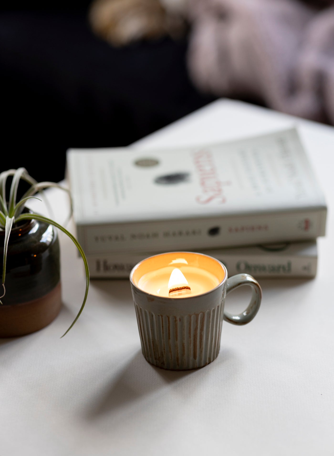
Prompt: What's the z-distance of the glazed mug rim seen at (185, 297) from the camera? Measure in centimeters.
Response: Looks like 54.1 centimeters.

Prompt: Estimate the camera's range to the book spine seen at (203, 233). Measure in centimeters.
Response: About 68.7 centimeters from the camera.

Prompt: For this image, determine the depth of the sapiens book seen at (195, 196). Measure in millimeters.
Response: I'd say 714 millimeters.

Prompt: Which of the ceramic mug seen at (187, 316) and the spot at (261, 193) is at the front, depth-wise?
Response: The ceramic mug seen at (187, 316), it seems.

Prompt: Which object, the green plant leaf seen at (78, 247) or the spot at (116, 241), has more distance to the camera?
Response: It would be the spot at (116, 241).

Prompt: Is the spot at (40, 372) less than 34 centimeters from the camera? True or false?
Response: false

